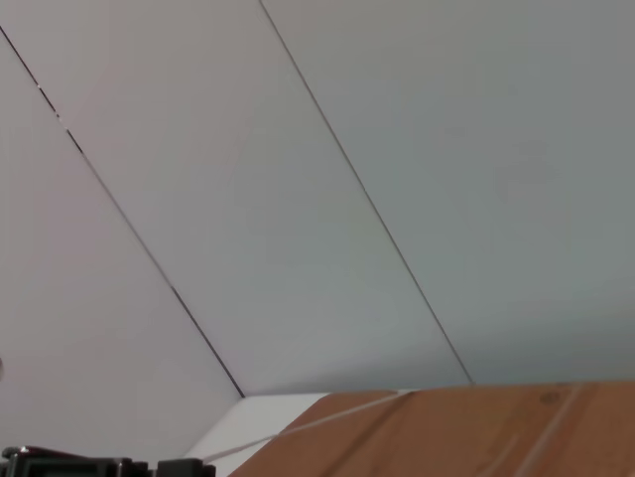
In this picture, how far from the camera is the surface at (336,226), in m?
0.733
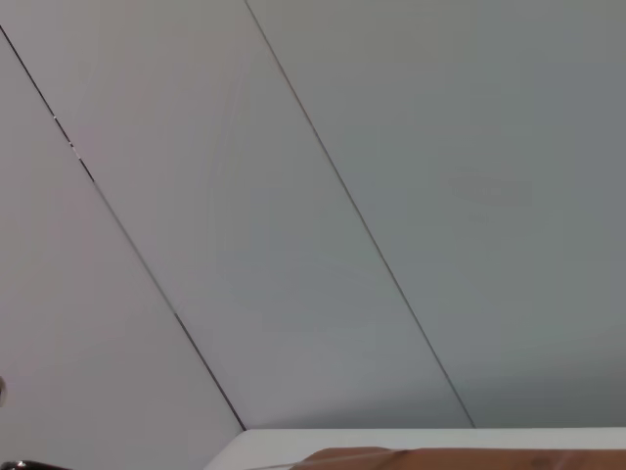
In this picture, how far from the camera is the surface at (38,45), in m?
0.880
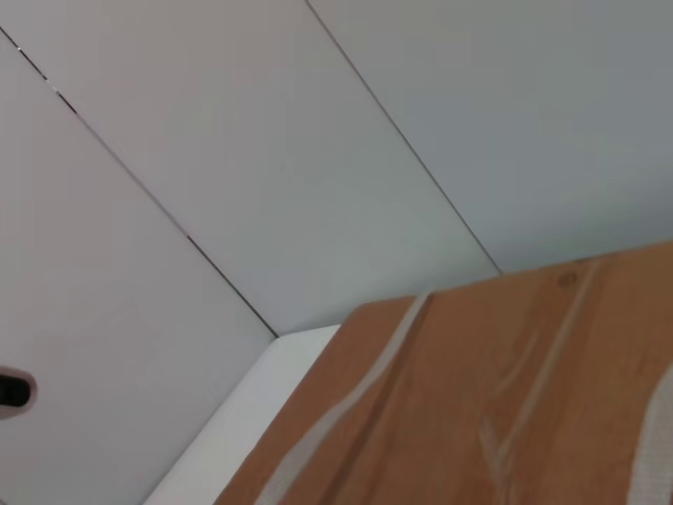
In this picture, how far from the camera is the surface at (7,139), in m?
0.839
